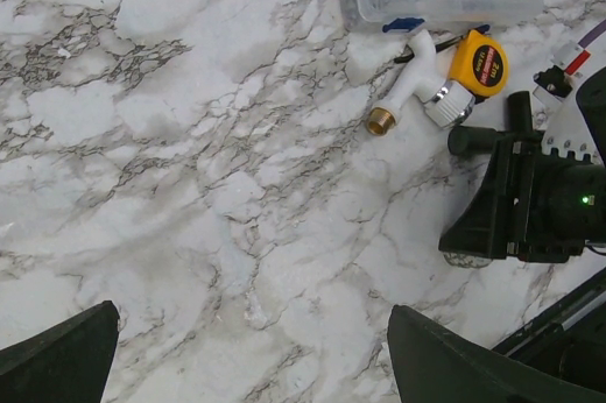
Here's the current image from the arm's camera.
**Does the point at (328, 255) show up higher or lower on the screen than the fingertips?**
The point at (328, 255) is higher in the image.

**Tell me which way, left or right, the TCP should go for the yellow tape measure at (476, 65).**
Hmm, right.

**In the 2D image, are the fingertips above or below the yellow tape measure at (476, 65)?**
In the 2D image, the fingertips are below the yellow tape measure at (476, 65).

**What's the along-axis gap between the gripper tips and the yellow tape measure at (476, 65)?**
Roughly 33.8 centimetres ahead of the tips.

